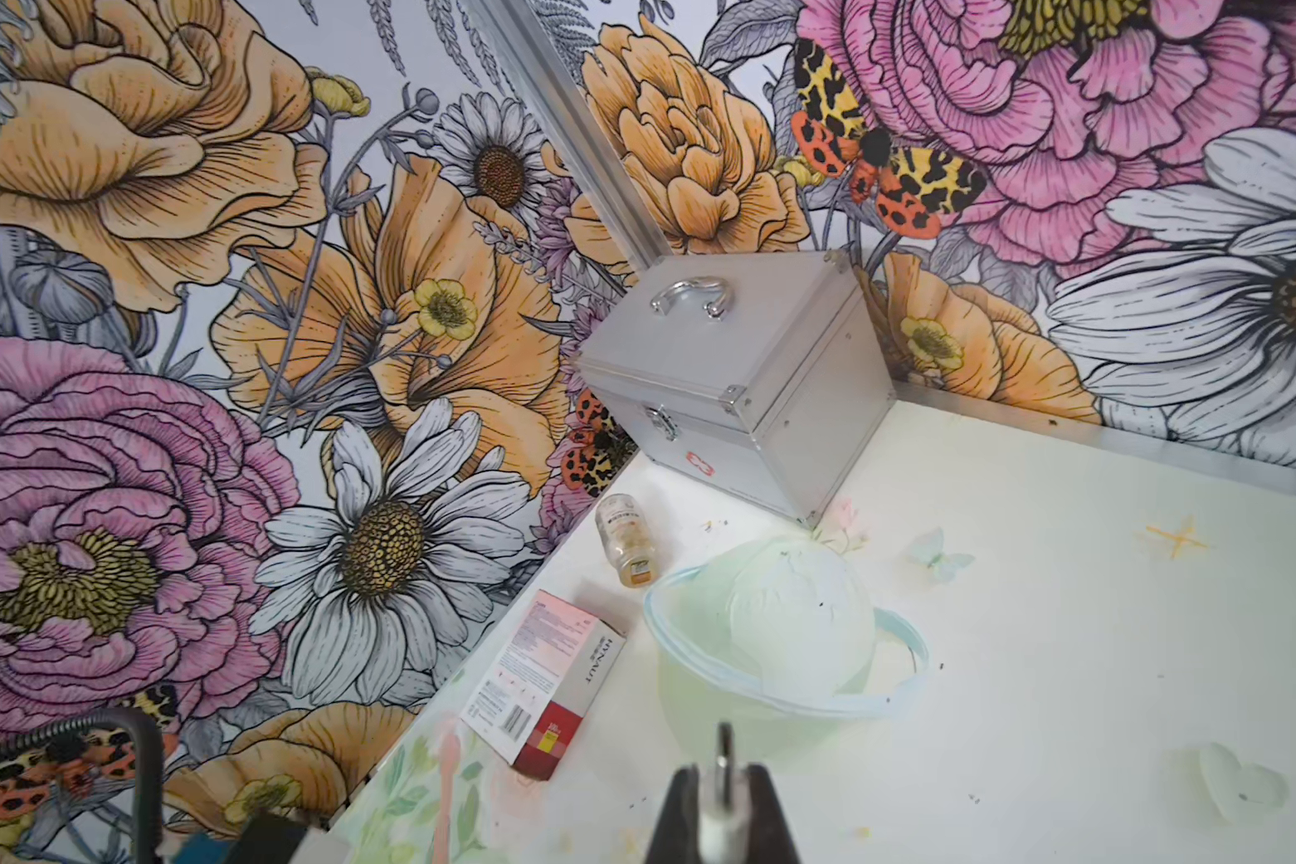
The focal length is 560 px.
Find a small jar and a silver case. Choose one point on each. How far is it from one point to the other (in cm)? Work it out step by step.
Small jar: pixel (619, 519), depth ≈ 56.7 cm
Silver case: pixel (773, 433), depth ≈ 44.0 cm
Gap in the image plane ≈ 16.2 cm
Depth gap = 56.7 - 44.0 = 12.7 cm
Straight-line distance = sqrt(gap in the image plane^2 + depth gap^2) = sqrt(16.2^2 + 12.7^2) = 20.6 cm
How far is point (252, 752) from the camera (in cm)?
57.6
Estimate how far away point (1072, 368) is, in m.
0.431
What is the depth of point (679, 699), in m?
0.471
